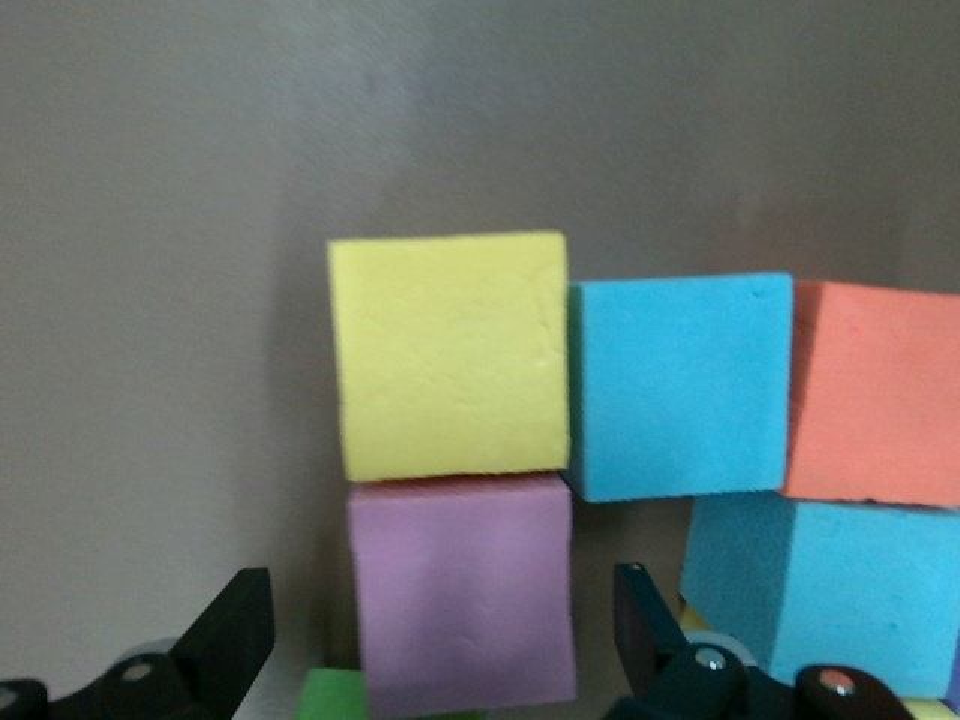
- the yellow foam cube at pixel [452, 323] vertical offset from gripper line, tool frame (centimetres; count down as positive): -7.1
- the orange block at pixel [875, 386] left/right of gripper: right
- the light blue block at pixel [678, 359] offset left or right of the fingertips (centimetres; positive means right): 6.2
- side offset from the jaws to the yellow foam cube at pixel [452, 323] (centimetres; count right as positive): 0.3
